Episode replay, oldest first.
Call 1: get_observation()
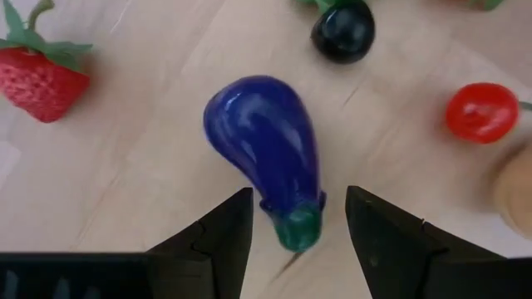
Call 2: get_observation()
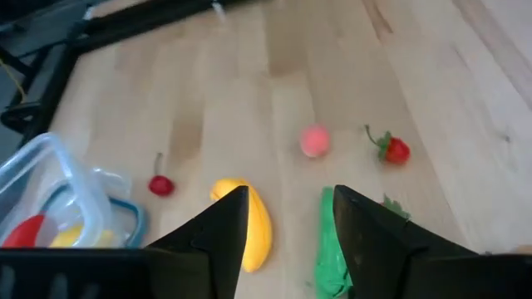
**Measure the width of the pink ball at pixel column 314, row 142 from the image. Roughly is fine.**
Somewhere near 3cm.

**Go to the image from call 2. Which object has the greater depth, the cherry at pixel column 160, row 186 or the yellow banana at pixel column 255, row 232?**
My answer is the cherry.

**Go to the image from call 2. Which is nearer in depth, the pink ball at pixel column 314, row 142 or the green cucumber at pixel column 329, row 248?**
the green cucumber

